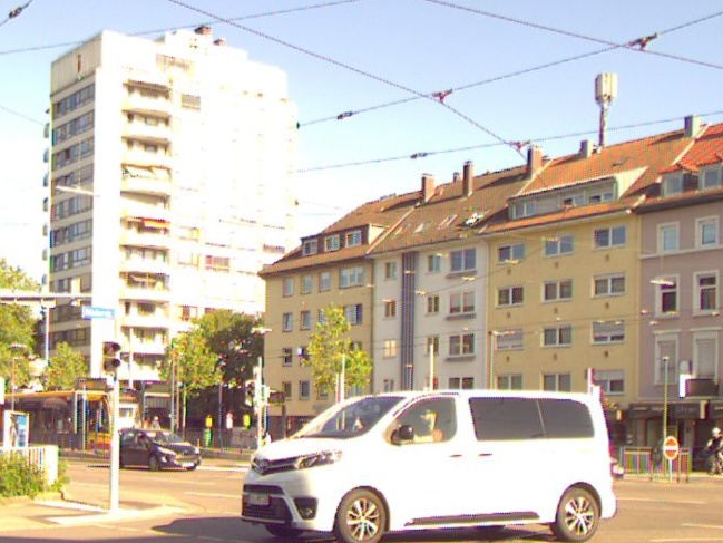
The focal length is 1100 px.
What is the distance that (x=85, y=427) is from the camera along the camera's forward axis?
5410 cm

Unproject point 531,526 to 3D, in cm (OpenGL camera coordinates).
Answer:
(224, -334, -1554)

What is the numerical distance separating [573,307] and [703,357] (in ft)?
28.3

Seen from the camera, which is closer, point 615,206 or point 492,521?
point 492,521

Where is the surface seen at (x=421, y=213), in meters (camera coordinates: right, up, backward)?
(3.92, 3.89, -84.43)

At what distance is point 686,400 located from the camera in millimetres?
64845

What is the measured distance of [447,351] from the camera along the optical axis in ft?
258

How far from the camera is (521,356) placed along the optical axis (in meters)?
74.3

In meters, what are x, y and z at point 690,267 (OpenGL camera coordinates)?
(17.42, -0.07, -67.38)

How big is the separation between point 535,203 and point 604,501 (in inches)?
2402

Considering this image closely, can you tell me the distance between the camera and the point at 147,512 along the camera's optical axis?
16754 mm

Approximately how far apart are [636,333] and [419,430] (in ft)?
188

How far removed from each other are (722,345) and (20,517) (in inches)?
2181

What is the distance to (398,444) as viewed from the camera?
13.5 meters

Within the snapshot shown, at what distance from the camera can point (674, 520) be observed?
1735 centimetres

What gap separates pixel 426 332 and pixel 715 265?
20.8 m

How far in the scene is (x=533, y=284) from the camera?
7445 cm

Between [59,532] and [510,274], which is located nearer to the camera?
[59,532]

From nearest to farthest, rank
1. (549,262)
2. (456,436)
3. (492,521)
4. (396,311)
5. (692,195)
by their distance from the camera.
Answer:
1. (456,436)
2. (492,521)
3. (692,195)
4. (549,262)
5. (396,311)

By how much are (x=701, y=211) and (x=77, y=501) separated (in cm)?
5463

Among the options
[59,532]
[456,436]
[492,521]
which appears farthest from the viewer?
[492,521]

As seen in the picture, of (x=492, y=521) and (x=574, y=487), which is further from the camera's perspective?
(x=492, y=521)

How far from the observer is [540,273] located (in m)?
74.2
